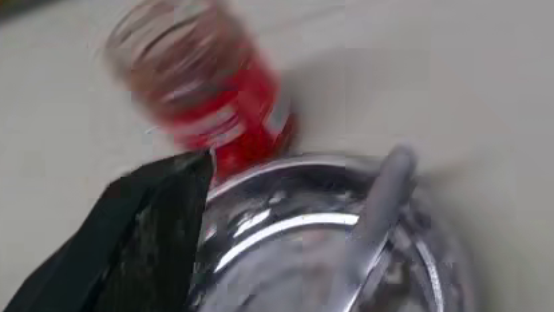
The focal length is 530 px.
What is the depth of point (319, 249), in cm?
21.3
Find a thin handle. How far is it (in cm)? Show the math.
Location: (391, 189)
Endpoints: (345, 251), (376, 264)
Size in the image = √((376 - 345)² + (264 - 251)²) = 34 px
True size ≈ 1.2 cm
Depth = focal length × true size / size in the image = 530 × 1.2 / 34 = 18.7 cm
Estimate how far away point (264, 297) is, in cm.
21.1
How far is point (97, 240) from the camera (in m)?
0.07
